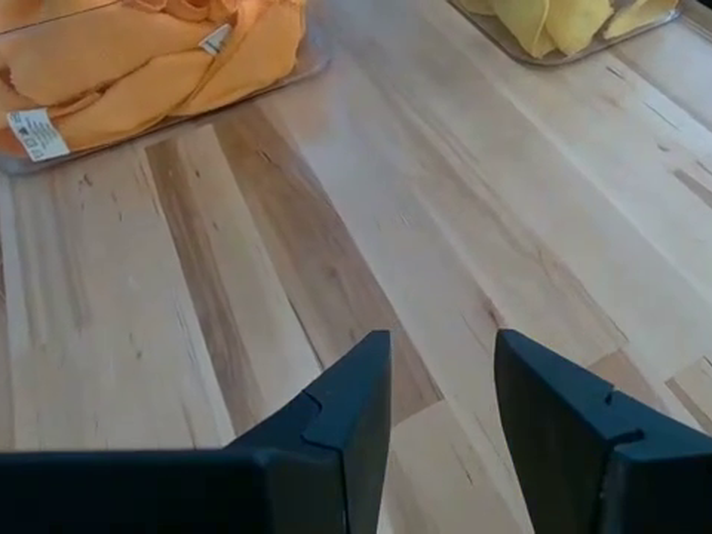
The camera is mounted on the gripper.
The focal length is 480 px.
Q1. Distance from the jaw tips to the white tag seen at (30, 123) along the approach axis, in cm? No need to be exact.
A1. 19 centimeters

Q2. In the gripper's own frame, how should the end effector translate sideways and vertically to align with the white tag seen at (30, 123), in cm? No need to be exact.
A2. Left by 23 centimeters / up by 4 centimeters

